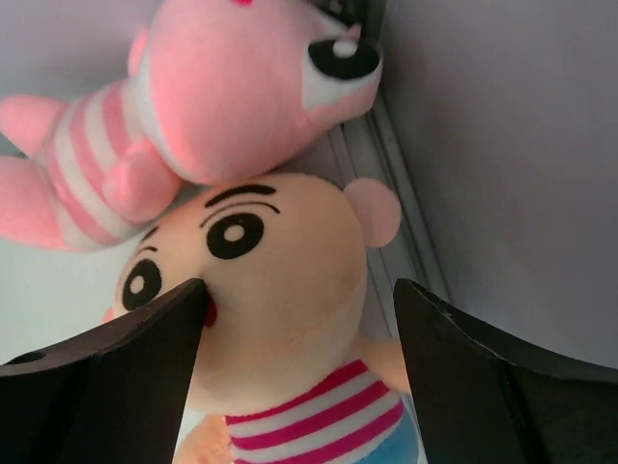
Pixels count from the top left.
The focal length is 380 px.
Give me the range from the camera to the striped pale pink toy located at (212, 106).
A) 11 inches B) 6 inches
B
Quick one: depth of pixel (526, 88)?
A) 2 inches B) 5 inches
B
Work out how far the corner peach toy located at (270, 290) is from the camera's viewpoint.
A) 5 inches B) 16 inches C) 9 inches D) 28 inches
A
